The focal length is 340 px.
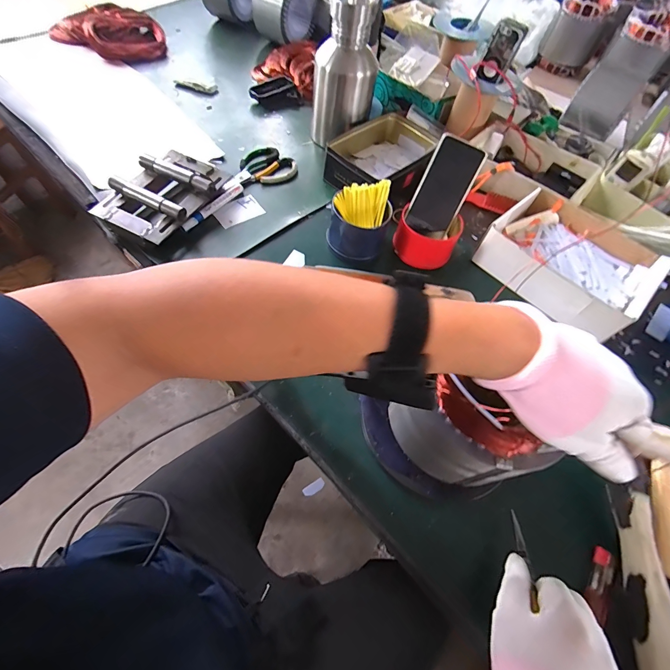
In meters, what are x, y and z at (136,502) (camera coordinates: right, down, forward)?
(-0.285, 0.240, 0.490)

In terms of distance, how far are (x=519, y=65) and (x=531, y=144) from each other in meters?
0.589

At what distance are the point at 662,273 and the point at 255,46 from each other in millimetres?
1187

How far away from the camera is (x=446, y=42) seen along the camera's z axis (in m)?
0.874

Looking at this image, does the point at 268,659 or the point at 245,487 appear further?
the point at 245,487

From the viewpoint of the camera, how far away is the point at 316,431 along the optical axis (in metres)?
0.434

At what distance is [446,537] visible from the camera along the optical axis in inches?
15.52

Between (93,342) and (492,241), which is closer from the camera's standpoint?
(93,342)

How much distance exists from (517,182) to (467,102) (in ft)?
0.742

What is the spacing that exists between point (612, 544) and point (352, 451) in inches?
11.99

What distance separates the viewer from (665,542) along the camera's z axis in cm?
39.3

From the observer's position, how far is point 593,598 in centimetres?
36.3

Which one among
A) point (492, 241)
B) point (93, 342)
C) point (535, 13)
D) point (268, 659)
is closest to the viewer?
point (93, 342)

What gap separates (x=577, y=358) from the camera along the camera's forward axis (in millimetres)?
192

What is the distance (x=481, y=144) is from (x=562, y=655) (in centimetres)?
83.6

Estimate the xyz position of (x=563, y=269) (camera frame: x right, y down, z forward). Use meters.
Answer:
(0.382, -0.110, 0.575)

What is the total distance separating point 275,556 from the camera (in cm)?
99.6

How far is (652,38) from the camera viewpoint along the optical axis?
92.5 cm

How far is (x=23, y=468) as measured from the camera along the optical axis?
0.183 metres

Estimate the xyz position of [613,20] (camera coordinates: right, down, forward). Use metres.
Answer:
(0.804, -0.911, 0.986)

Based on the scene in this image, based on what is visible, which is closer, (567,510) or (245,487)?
(567,510)

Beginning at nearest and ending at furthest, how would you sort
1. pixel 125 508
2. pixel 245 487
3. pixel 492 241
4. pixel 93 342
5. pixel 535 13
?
pixel 93 342 → pixel 125 508 → pixel 492 241 → pixel 245 487 → pixel 535 13

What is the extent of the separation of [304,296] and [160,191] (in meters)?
0.572
